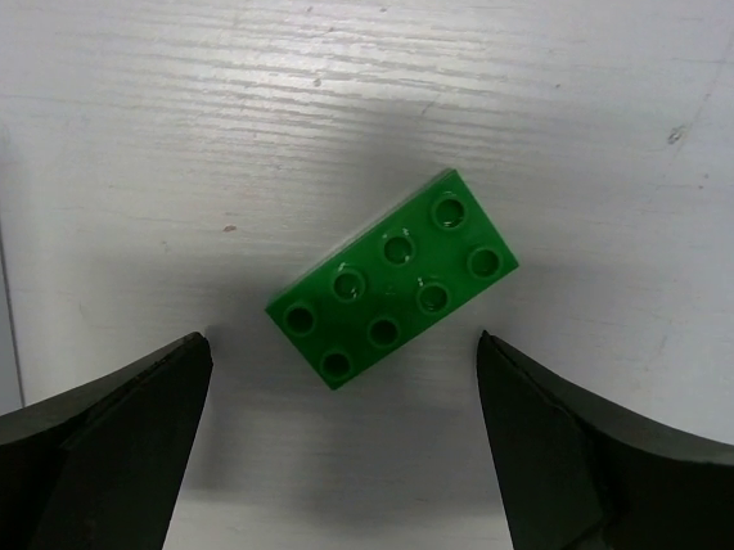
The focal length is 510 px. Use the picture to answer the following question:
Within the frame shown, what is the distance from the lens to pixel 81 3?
0.127m

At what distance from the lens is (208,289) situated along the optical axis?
146mm

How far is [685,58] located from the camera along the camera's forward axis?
13.0 centimetres

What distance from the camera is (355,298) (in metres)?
0.134

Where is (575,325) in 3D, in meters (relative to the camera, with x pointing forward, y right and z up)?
(0.148, 0.061, -0.015)

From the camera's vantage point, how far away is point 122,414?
96 mm

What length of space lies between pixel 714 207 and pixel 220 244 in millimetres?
138

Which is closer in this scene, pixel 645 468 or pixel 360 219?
pixel 645 468

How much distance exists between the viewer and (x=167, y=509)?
0.390ft

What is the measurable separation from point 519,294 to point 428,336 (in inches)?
1.14

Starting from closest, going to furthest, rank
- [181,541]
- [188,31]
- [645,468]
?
[645,468], [188,31], [181,541]

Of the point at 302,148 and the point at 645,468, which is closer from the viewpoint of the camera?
the point at 645,468

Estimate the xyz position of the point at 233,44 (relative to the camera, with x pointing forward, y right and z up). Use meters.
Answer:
(0.130, -0.034, 0.059)

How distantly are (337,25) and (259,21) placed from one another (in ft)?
0.065

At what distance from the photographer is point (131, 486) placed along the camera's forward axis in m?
0.101

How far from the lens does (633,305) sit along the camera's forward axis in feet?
0.480

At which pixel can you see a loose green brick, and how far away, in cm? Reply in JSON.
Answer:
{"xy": [392, 280], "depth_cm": 13.5}

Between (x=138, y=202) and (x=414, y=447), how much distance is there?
110 mm
